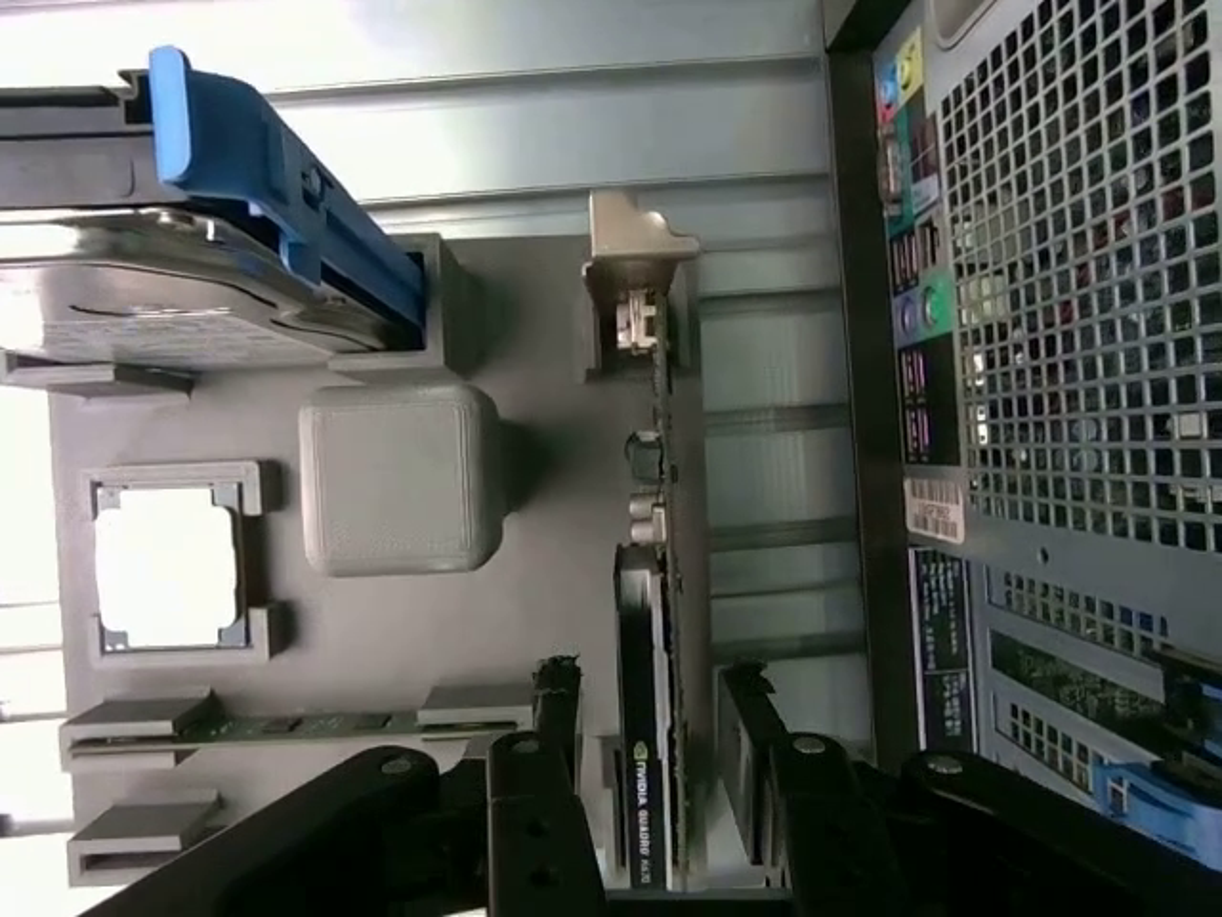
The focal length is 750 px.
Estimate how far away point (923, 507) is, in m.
0.23
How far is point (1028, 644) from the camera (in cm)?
19.2
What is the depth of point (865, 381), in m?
0.24
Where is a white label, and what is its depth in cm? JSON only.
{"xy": [930, 501], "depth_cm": 22.7}
